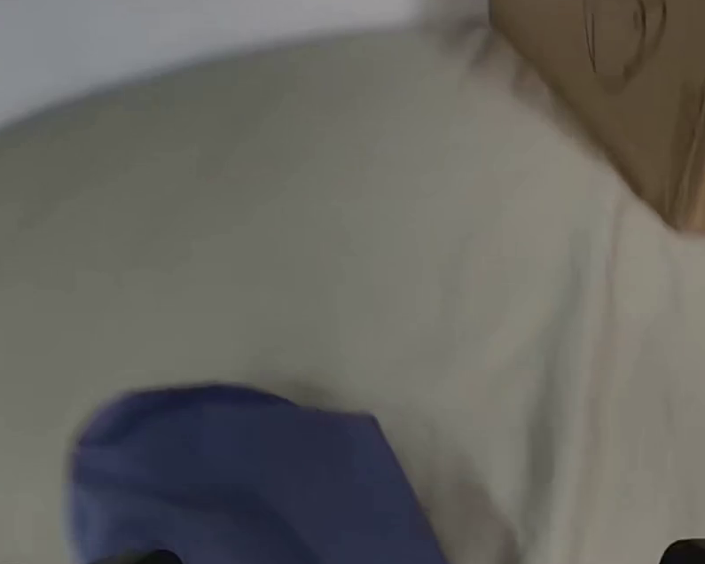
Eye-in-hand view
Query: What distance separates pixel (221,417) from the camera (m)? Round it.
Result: Around 0.22 m.
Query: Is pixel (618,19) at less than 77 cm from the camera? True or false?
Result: True.
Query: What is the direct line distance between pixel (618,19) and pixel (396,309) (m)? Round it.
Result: Around 0.30 m.
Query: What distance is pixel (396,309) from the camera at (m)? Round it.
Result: Around 0.29 m.
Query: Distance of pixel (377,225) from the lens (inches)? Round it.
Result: Around 14 in.
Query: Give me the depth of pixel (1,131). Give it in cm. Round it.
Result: Around 75 cm.
